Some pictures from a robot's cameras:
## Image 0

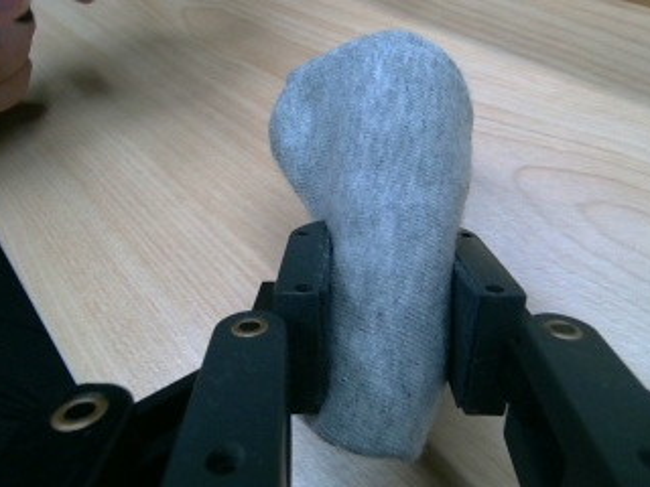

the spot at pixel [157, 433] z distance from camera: 6.3 cm
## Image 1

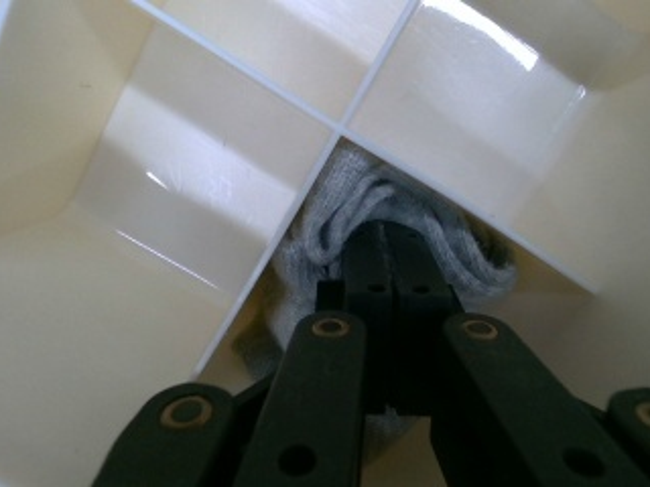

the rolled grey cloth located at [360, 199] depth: 9.7 cm
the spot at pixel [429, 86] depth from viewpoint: 11.8 cm
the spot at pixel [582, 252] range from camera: 9.1 cm
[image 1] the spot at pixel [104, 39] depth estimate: 10.1 cm
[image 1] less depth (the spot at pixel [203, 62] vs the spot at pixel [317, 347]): the spot at pixel [317, 347]
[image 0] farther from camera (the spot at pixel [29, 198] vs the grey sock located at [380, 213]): the spot at pixel [29, 198]
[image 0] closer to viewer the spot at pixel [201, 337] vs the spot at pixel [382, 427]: the spot at pixel [382, 427]
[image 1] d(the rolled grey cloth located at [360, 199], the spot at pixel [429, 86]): 4.4 cm
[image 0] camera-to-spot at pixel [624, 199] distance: 11.8 cm
